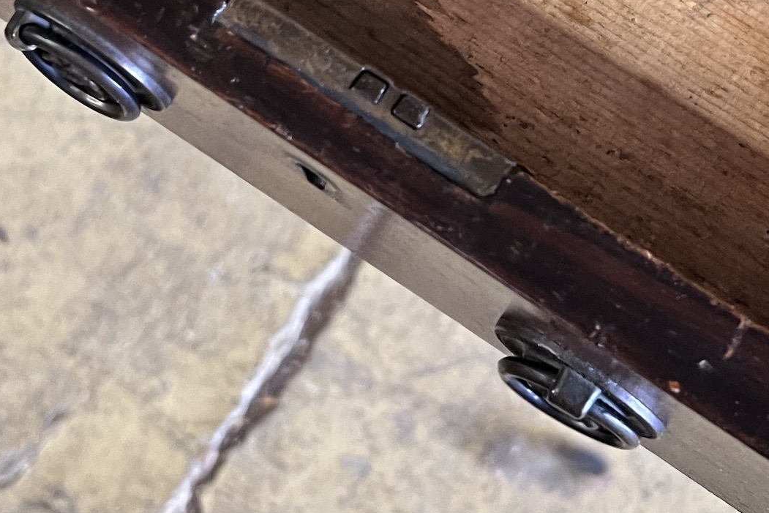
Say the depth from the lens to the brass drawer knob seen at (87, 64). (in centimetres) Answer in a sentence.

The estimated depth of the brass drawer knob seen at (87, 64) from the camera is 55.9 centimetres.

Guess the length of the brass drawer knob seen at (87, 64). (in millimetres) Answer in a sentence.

The estimated length of the brass drawer knob seen at (87, 64) is 52 millimetres.

